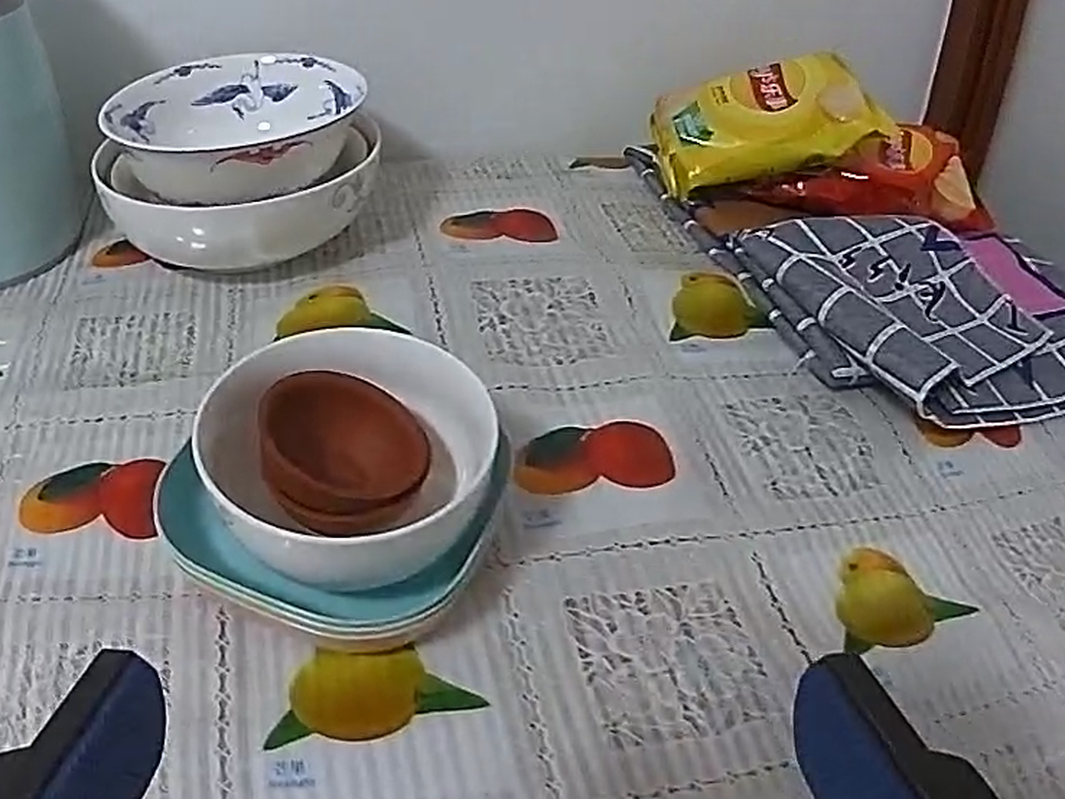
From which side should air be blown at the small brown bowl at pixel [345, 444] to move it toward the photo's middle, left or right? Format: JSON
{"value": "left"}
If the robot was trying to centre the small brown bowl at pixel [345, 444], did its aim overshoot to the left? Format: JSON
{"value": "no"}
